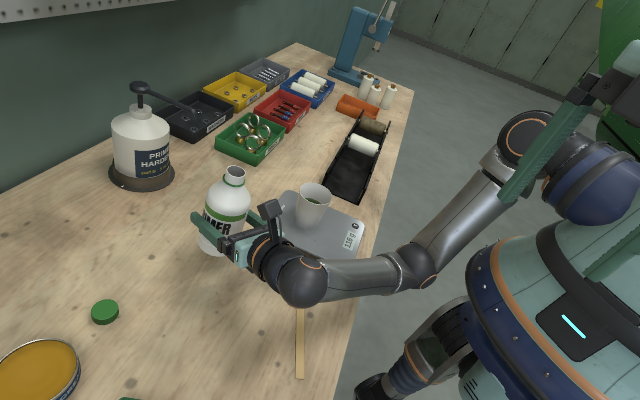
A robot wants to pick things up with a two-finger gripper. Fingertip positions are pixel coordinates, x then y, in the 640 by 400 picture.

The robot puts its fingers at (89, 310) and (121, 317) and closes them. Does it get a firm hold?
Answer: Yes

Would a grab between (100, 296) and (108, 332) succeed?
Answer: Yes

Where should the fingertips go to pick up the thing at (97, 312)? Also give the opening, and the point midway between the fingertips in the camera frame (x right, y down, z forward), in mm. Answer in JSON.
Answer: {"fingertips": [[82, 320], [127, 308]], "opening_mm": 59, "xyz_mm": [-330, 176, 534]}

